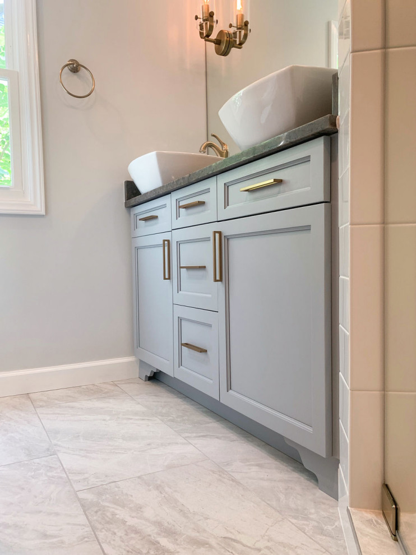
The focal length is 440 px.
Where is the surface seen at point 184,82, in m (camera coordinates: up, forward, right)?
(1.08, 2.45, -0.13)

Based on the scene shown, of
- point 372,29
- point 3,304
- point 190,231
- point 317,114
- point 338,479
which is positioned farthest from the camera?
point 3,304

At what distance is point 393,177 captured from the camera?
33.7 inches

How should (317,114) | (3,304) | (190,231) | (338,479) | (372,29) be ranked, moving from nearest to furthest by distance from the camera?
(372,29) → (338,479) → (317,114) → (190,231) → (3,304)

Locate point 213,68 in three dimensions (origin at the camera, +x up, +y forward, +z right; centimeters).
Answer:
(116, 245, 3)

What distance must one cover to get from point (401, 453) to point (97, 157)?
1.94m

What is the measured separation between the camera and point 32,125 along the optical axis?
6.86 ft

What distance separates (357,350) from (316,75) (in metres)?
0.76

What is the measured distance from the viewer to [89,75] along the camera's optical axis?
2207mm

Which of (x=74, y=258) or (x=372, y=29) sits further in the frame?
(x=74, y=258)

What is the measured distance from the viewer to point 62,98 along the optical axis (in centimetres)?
216

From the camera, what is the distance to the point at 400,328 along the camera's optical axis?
0.86 meters

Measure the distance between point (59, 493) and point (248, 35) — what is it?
6.86ft

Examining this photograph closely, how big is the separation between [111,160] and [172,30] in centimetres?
80

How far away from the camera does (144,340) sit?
87.2 inches

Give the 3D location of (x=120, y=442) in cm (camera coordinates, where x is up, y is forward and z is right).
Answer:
(-54, 147, -29)

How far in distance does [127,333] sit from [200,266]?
0.87 m

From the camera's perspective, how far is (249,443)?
4.71 ft

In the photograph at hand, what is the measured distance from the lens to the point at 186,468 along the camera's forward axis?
1266 millimetres

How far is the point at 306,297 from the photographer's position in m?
1.13

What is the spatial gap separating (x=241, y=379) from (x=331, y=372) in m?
0.41

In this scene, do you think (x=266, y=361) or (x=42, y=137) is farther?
(x=42, y=137)

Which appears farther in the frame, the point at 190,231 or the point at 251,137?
the point at 190,231
